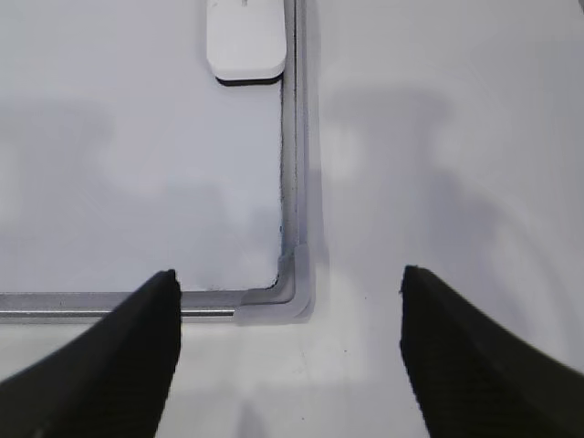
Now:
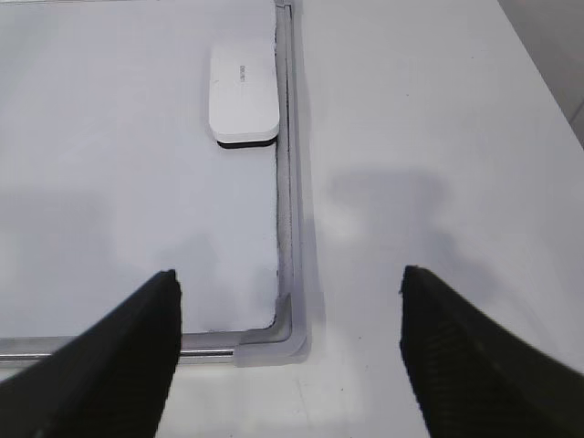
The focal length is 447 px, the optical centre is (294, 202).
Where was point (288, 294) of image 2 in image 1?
[292, 253]
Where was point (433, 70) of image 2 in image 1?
out of view
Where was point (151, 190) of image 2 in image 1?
[145, 132]
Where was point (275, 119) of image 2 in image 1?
[280, 55]
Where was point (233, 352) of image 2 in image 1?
[233, 313]
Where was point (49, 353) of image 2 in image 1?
[43, 309]
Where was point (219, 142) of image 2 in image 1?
[218, 79]
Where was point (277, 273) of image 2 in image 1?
[281, 229]
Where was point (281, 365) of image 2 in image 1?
[284, 324]
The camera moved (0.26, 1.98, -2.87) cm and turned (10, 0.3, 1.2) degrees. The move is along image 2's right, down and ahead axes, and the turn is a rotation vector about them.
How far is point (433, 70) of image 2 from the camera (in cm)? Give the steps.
Same point in image 1: out of view, so can't triangulate
Depth ≈ 49.5 cm
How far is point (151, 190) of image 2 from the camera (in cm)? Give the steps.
Same point in image 1: (145, 132)
Lens distortion: small
Corrected for the turn = (145, 132) rotated by (-10, -0.3, -1.2) degrees = (143, 214)
Shift in y = 214 - 190 = 24 px
Pixels from centre = 214 - 202 = 12 px
Depth = (focal length · move down - pixels from centre · move ahead) / shift = (447 · 1.98 - 12 · (-2.87)) / 24 = (885.06 - (-34.44)) / 24 = 919.5 / 24 = 38.3 cm
